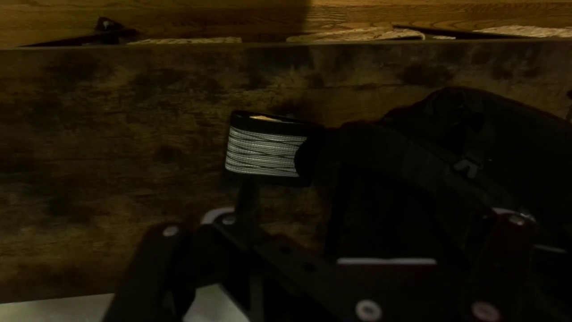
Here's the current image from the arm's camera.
- Need depth of the wallet located at 266,154 from the camera. A rough figure will do.
- 425 mm
- depth from camera for the bag located at 464,129
A rough figure will do.
- 333 mm
- the depth at pixel 25,67? A rough figure will do.
- 361 mm
- Which of these is closer to the viewer: pixel 211,75 or pixel 542,31?
- pixel 211,75
- the depth at pixel 424,123? A rough figure will do.
- 354 mm
- Which one is closer up, pixel 410,13 or pixel 192,214?
- pixel 192,214
- depth of pixel 122,36
A rough figure will do.
- 969 mm
